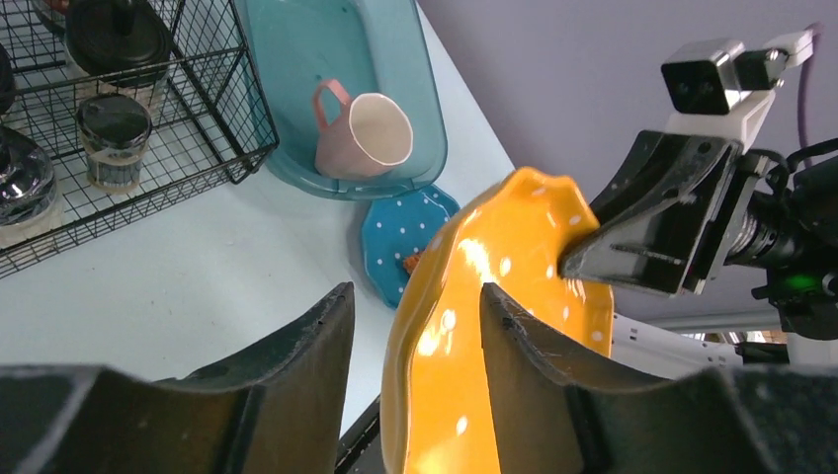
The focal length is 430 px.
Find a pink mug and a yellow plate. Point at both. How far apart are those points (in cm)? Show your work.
Pink mug: pixel (377, 133), depth: about 49.3 cm
Yellow plate: pixel (501, 242), depth: about 21.2 cm
Offset in the image plane: about 15.3 cm
Depth offset = 49.3 - 21.2 = 28.1 cm
Total distance = sqrt(offset in the image plane^2 + depth offset^2) = sqrt(15.3^2 + 28.1^2) = 32.0 cm
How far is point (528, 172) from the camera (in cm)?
19.9
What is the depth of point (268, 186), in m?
0.489
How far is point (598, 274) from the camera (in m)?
0.260
